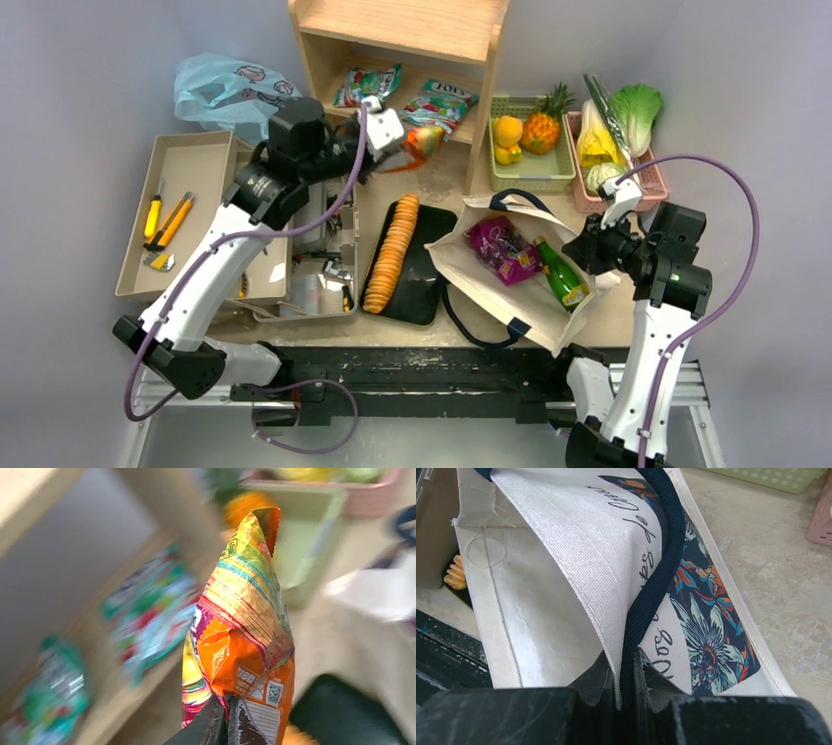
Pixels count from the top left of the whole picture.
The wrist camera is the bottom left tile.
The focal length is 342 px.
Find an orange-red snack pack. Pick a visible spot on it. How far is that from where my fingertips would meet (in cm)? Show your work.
Where the fingertips would meet: at (228, 701), depth ~ 14.8 cm
Orange-red snack pack: at (243, 611), depth ~ 13.6 cm
Forward = object depth - fingertip depth = 13.6 - 14.8 = -1.2 cm
Right of the fingertips ~ 0.6 cm
Down from the fingertips ~ -3.8 cm
Total distance = sqrt(forward**2 + right**2 + down**2) = sqrt((-1.2)**2 + 0.6**2 + (-3.8)**2) = 4.0 cm
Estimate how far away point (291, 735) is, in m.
0.477
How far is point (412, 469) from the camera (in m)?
0.647
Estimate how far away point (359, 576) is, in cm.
35.0
